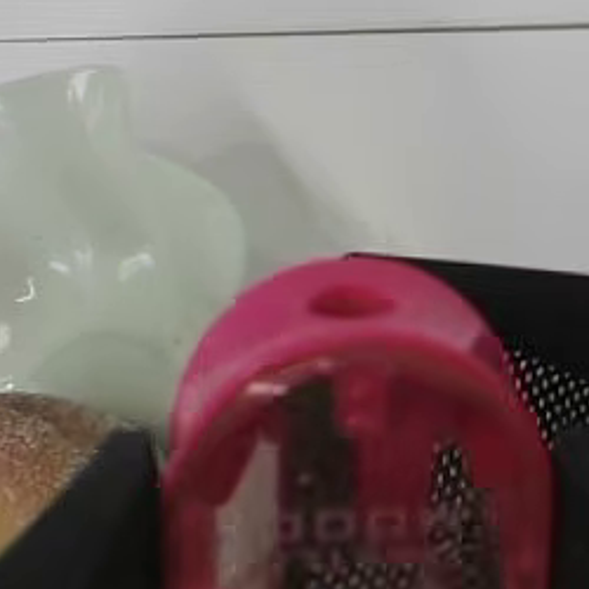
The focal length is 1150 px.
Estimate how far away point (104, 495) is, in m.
0.100
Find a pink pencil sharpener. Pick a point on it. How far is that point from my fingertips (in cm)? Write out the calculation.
Where the fingertips would meet: pixel (342, 458), depth ~ 12.1 cm
Pink pencil sharpener: pixel (347, 479), depth ~ 10.3 cm
Ahead = object depth - fingertip depth = 10.3 - 12.1 = -1.8 cm
Right of the fingertips ~ 0.1 cm
Down from the fingertips ~ -0.2 cm
Distance = sqrt(ahead**2 + right**2 + down**2) = sqrt((-1.8)**2 + 0.1**2 + (-0.2)**2) = 1.8 cm
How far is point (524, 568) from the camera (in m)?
0.108
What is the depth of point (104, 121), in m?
0.318
